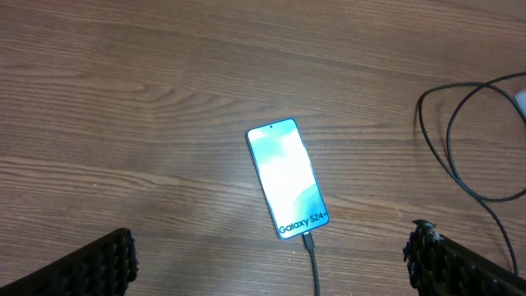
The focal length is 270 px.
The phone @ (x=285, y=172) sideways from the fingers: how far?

Right by 1.2 inches.

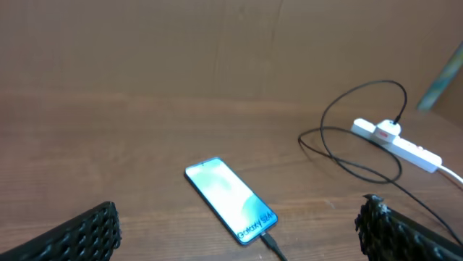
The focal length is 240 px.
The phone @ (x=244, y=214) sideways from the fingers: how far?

Right by 0.8 inches.

